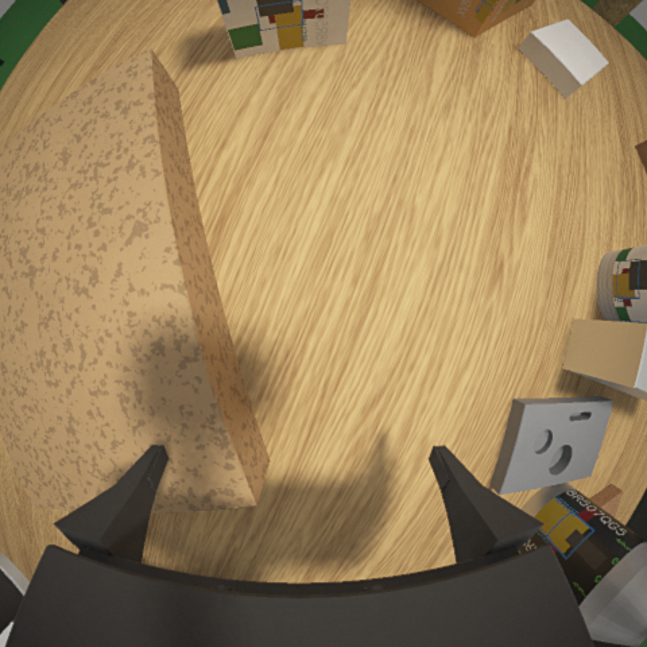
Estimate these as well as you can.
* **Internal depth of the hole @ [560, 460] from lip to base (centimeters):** 1.0
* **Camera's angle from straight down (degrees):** 4
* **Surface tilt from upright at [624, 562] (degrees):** 0
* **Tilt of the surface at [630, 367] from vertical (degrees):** 0
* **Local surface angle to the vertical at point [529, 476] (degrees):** 90
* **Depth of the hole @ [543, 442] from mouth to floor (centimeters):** 0.5
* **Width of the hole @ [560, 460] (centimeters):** 2.1
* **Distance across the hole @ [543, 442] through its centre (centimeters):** 1.6
